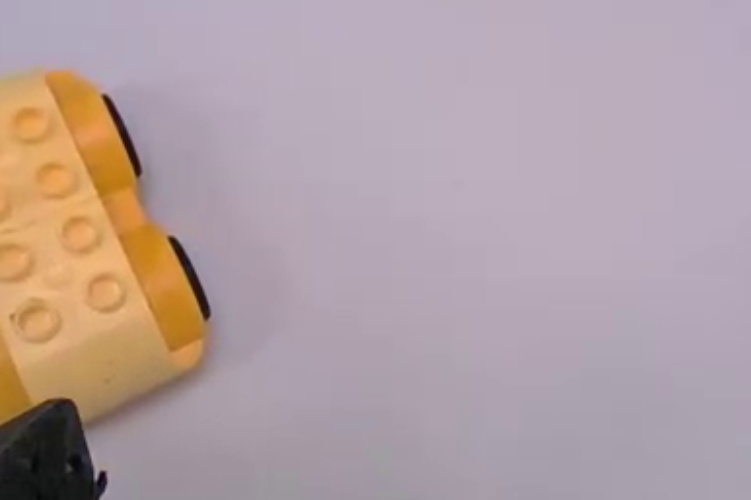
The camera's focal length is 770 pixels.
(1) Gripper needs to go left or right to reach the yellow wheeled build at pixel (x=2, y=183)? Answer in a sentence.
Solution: The side of the gripper that the yellow wheeled build at pixel (x=2, y=183) is on is the left.
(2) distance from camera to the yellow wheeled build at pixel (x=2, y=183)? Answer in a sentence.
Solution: In this image, the depth of the yellow wheeled build at pixel (x=2, y=183) is roughly 183 millimeters.
